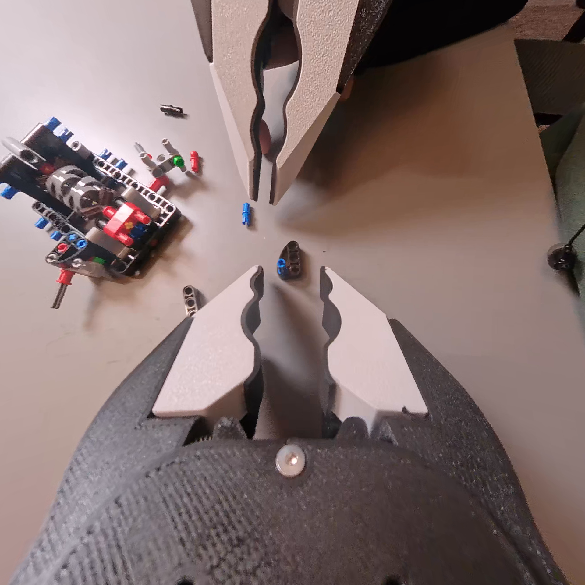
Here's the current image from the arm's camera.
Input: Looking at this photo, what's the depth of the black pin at x=171, y=110?
Output: It's about 7.3 inches away.
Input: Estimate depth: the part-built model at x=88, y=209.
Output: It's about 5.6 inches away.
Input: Can you estimate how far the black pin at x=171, y=110 is from the loose blue pin at x=246, y=213?
Output: About 4.1 inches.
Input: Which is further into the scene, pixel x=220, y=113 or pixel x=69, y=381?
Output: Farther: pixel x=220, y=113
Input: Quick one: depth of pixel x=219, y=277?
Output: 6.4 inches or so.
Input: Is pixel x=35, y=456 more than 2 inches from where the picture was taken? Yes or no?
Output: yes
Input: I need the actual distance from the part-built model at x=88, y=209 to pixel x=1, y=292, not the on-screen one.
Output: I get 3.6 inches.
